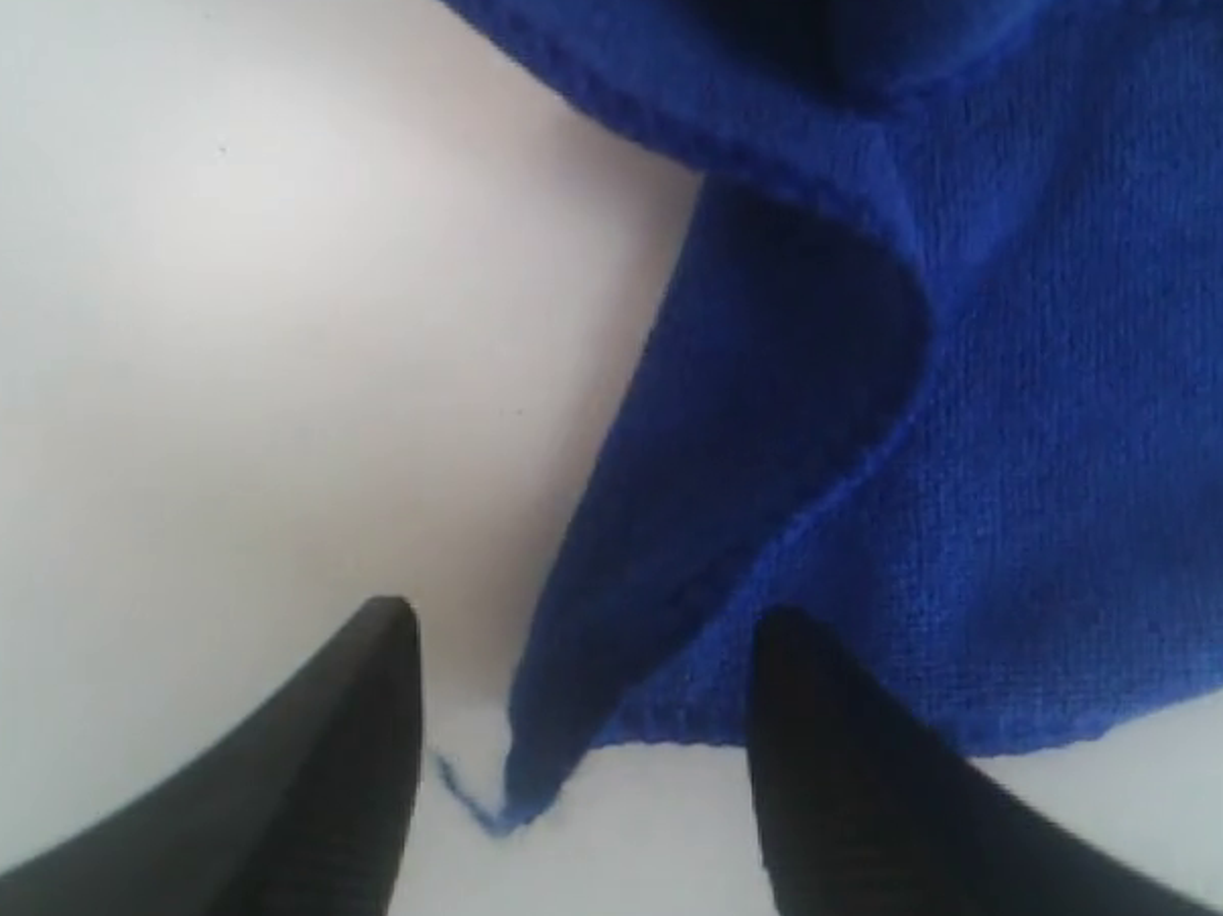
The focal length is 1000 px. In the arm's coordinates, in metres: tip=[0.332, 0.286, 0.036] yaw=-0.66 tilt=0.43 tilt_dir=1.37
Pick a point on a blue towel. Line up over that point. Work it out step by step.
Blue towel: pixel (994, 437)
Where the gripper would land: (604, 648)
Offset right in the image ≈ 0.051 m
Offset up in the image ≈ 0.031 m
Image right, in the arm's axes = (cos(yaw), sin(yaw)) = (cos(-0.66), sin(-0.66)) = (0.790, -0.613)
Image up, in the arm's axes = (-sin(yaw), cos(yaw)) = (0.613, 0.790)
Move = offset right · image right + offset up · image up = 0.051 · (0.790, -0.613) + 0.031 · (0.613, 0.790) = (0.059, -0.007) m
New position = tip + move = (0.332, 0.286) + (0.059, -0.007) = (0.391, 0.279) m
Length of the move = √(0.059² + (-0.007)²) = 0.059 m
Already lined up (within 0.02 m)? 0.059 ≥ 0.02, so no
